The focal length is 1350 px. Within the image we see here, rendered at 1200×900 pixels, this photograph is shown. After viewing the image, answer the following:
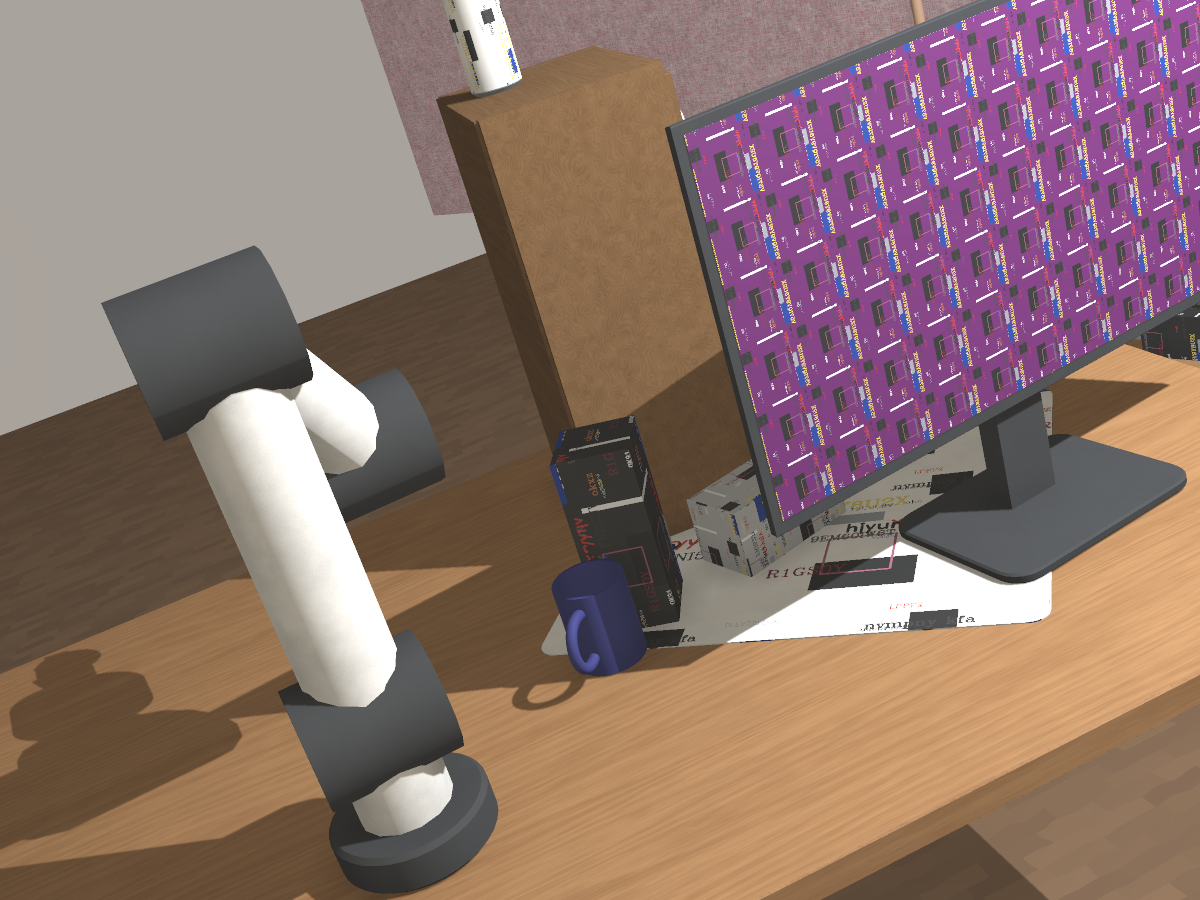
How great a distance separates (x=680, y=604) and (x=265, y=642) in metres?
0.470

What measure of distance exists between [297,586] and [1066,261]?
713 mm

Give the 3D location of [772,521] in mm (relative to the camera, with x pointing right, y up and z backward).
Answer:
(140, -58, -1092)

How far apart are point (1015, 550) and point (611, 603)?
354mm

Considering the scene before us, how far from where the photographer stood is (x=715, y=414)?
1.361 m

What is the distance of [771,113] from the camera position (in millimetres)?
1000

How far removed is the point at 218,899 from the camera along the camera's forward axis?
41.90 inches

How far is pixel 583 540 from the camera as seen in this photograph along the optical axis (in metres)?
1.213

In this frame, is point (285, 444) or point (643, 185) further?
point (643, 185)

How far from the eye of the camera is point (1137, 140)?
3.891 ft

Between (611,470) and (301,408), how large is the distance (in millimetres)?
319

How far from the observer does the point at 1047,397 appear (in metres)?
1.437

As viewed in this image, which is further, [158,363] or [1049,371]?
[1049,371]

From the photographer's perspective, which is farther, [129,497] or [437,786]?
[129,497]

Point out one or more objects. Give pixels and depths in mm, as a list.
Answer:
- box (619,512): 1197 mm
- monitor (954,261): 1118 mm

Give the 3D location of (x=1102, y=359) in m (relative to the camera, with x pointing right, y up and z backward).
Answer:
(0.553, 0.100, -1.485)

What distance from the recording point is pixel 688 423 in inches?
53.42

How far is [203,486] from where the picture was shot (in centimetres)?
419.2
